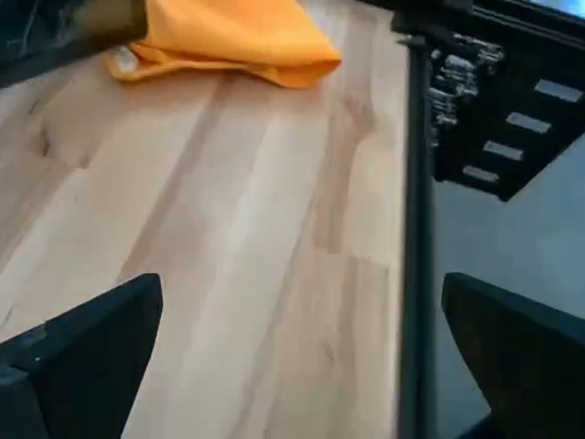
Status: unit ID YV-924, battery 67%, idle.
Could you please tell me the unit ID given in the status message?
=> YV-924
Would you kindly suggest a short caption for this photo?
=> Orange cloth on a wooden surface
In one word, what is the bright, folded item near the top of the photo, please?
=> Cloth
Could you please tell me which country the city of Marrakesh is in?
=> Morocco
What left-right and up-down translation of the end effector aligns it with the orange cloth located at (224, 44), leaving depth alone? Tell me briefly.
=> Correction is 42 mm left and 78 mm up.
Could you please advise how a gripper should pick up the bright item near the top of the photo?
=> Pinch a raised fold gently and lift it slowly.
